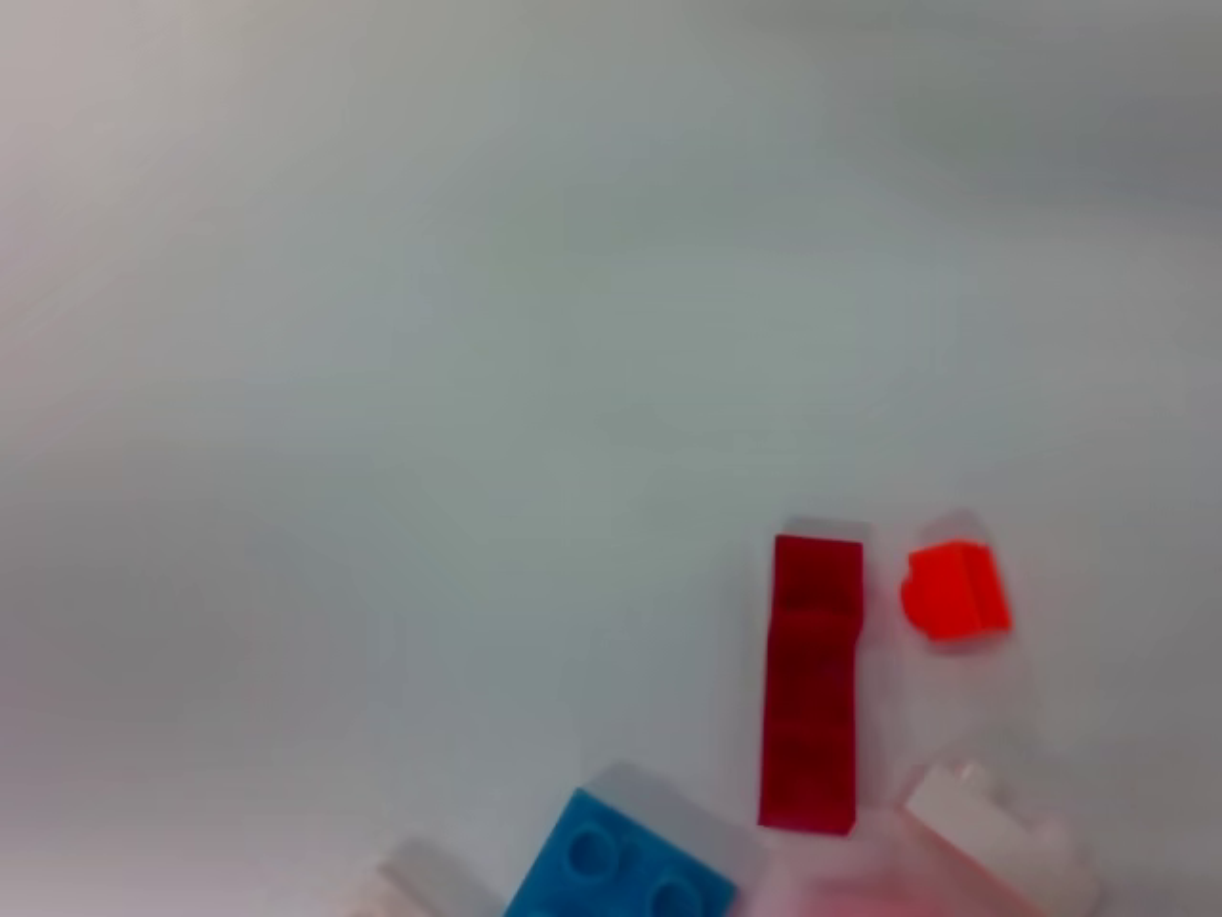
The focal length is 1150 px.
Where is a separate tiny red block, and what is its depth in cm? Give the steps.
Position in the image: (951, 593)
Opposite edges: (901, 599), (999, 583)
Size in the image = √((999 − 901)² + (599 − 583)²) = 99 px
True size ≈ 1.7 cm
Distance = focal length × true size / size in the image = 1150 × 1.7 / 99 = 19.7 cm
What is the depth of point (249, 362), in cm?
22.2
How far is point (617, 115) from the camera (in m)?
0.231
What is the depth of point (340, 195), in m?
0.230
